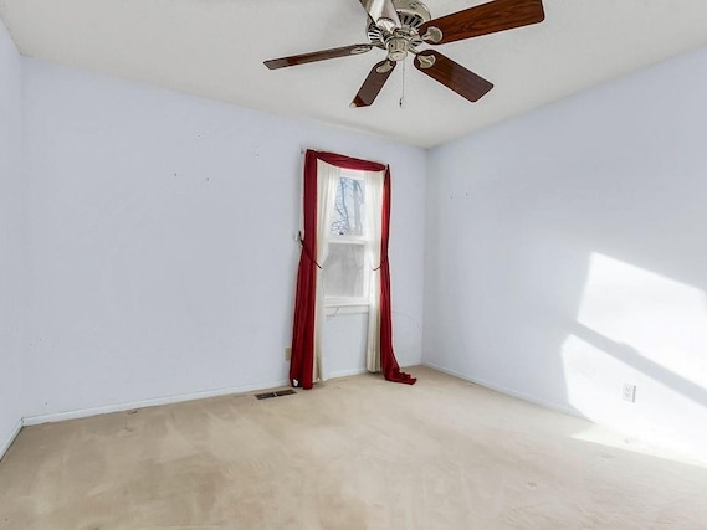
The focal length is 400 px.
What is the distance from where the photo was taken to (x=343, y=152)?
3724 mm

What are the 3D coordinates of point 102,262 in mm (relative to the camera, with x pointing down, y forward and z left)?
(-17, 2734, 1722)

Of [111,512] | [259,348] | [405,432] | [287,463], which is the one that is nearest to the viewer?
[111,512]

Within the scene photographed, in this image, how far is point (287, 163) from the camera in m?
3.43

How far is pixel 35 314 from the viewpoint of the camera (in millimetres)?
2550

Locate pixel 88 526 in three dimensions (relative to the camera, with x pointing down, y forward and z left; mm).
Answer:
(1059, 1609, 1068)

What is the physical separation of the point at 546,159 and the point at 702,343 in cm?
161

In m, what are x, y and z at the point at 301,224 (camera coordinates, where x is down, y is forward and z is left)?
(-0.36, 3.46, 0.45)

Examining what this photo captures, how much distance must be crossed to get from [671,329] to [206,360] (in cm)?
317

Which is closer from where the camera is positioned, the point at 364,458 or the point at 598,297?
the point at 364,458

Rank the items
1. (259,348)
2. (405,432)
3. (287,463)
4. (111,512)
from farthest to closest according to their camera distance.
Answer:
(259,348), (405,432), (287,463), (111,512)

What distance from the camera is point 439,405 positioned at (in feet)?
9.99

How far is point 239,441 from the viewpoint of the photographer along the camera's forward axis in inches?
93.7

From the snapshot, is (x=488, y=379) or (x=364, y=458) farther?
(x=488, y=379)

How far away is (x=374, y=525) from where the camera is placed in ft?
5.33

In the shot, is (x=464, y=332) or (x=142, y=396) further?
(x=464, y=332)

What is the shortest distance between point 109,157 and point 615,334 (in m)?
3.64

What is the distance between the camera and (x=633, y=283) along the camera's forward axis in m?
2.53

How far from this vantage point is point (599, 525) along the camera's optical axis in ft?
5.37

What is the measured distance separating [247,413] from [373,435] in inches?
36.5

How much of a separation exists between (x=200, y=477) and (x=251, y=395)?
47.1 inches

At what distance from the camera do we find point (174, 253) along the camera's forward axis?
297cm

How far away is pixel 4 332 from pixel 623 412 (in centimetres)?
375
